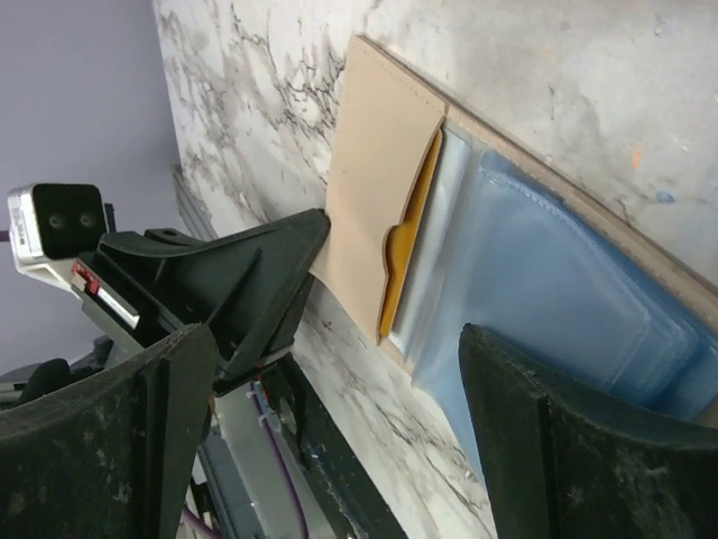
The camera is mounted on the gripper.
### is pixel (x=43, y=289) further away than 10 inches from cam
yes

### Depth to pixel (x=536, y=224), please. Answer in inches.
4.7 inches

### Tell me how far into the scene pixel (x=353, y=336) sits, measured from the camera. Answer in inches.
9.7 inches

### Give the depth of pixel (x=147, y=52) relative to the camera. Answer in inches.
20.5 inches

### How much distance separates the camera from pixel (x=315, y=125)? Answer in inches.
8.6 inches

